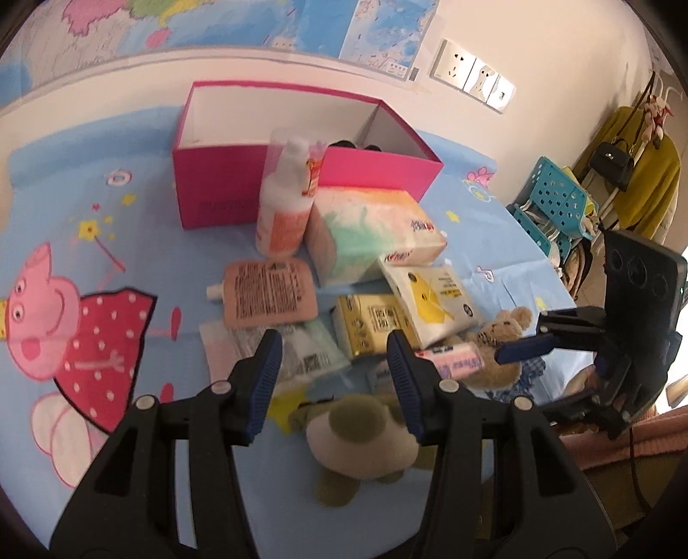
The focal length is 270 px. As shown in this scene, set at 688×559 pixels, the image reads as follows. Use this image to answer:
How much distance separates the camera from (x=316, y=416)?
0.140m

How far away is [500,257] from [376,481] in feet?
1.182

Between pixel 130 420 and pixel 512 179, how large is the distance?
0.959 m

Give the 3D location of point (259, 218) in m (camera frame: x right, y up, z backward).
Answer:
(-0.061, 0.044, -0.213)

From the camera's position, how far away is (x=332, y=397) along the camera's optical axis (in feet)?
0.575

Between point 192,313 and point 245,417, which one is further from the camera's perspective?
point 192,313

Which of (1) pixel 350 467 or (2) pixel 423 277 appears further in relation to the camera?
(2) pixel 423 277

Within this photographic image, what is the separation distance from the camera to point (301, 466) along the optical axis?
0.138 metres

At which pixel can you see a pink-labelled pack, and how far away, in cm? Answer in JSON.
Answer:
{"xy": [456, 363], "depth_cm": 16.0}

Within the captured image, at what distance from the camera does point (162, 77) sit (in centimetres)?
24.1

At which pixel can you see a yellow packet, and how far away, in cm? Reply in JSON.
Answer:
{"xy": [370, 327], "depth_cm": 19.2}

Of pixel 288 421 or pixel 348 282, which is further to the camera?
pixel 348 282

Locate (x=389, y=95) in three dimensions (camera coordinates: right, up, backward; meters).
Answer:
(0.100, 0.312, -0.388)

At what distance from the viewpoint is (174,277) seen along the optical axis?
0.646ft

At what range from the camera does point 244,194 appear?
22.4 centimetres

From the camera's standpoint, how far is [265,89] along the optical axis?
28.3 cm

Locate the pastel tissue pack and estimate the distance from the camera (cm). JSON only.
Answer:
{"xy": [370, 232], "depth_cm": 21.3}

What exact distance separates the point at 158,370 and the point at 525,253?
554 millimetres

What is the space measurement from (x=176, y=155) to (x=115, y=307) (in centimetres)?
13.1

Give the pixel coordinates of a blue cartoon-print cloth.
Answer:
[86,241]

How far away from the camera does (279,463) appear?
13.6 centimetres
